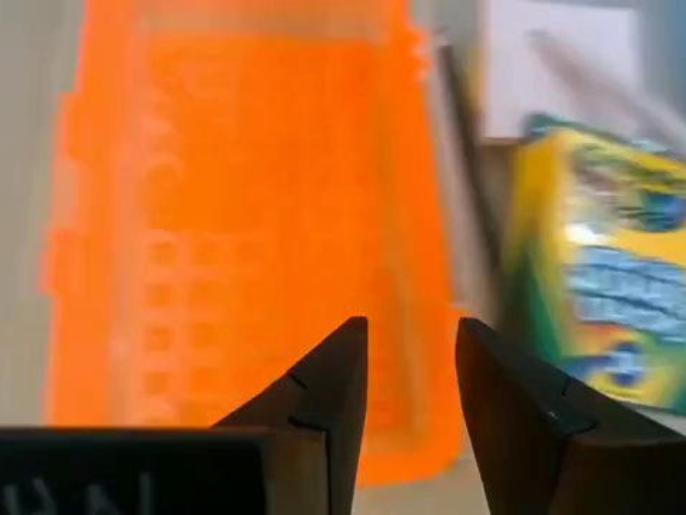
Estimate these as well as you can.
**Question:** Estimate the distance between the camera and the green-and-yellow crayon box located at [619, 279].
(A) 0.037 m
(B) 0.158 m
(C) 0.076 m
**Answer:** B

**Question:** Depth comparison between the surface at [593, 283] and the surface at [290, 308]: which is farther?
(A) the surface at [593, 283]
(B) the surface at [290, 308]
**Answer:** B

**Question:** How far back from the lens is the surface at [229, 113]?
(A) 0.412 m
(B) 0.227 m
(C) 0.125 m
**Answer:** B

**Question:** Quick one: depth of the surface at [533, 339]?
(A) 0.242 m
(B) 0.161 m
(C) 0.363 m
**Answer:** B

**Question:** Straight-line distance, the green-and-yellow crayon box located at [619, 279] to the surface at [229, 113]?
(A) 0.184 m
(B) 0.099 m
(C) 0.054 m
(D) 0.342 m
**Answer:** A

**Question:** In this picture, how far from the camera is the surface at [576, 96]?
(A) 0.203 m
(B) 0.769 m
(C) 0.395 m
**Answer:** A

